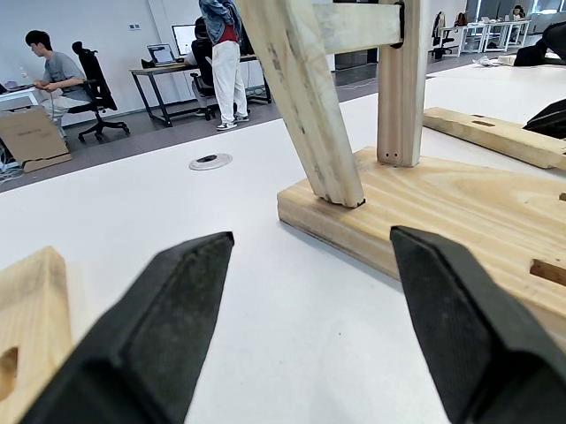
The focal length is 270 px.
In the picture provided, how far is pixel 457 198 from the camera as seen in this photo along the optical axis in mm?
196

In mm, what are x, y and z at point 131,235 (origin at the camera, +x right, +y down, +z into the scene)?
(-147, 8, 239)

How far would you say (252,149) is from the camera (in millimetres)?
403

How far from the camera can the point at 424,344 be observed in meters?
0.075

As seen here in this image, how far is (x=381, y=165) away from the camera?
0.256m

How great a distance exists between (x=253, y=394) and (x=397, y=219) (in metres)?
0.133

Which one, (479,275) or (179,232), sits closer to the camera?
(479,275)

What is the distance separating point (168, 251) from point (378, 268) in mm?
141

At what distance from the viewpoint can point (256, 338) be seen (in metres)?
0.145

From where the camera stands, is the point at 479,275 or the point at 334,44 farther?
the point at 334,44

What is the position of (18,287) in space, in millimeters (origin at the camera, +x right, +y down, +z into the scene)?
(-185, 41, 176)

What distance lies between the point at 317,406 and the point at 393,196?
150 mm

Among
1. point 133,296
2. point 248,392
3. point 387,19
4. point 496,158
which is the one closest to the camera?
point 133,296

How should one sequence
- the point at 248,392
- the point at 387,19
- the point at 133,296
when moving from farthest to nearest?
1. the point at 387,19
2. the point at 248,392
3. the point at 133,296

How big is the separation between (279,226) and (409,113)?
0.474 ft

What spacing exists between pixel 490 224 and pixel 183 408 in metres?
0.188

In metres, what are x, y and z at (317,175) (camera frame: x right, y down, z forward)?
(0.016, -0.037, 0.192)

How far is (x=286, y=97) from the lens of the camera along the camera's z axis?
0.534 feet

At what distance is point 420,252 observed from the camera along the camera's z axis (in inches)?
2.93

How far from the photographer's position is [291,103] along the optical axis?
0.163 m

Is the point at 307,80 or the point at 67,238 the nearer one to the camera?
the point at 307,80

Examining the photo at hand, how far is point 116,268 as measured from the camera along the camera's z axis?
20.3 cm

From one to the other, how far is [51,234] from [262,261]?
212mm
